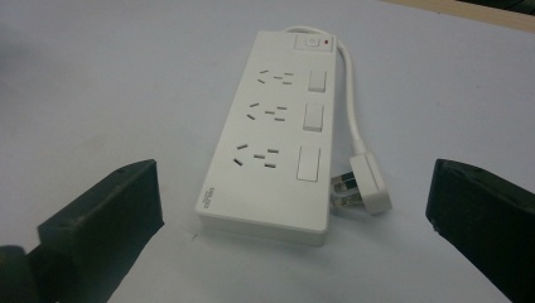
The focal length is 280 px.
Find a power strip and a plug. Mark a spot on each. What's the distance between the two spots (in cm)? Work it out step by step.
Power strip: pixel (264, 196), depth ~ 18.0 cm
Plug: pixel (361, 183), depth ~ 17.4 cm
Difference in the image plane ~ 6.2 cm
Depth difference = 18.0 - 17.4 = 0.6 cm
Straight-line distance = sqrt(difference in the image plane**2 + depth difference**2) = sqrt(6.2**2 + 0.6**2) = 6.2 cm
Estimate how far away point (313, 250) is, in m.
0.18
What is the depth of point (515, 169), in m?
0.21
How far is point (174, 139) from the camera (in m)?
0.24
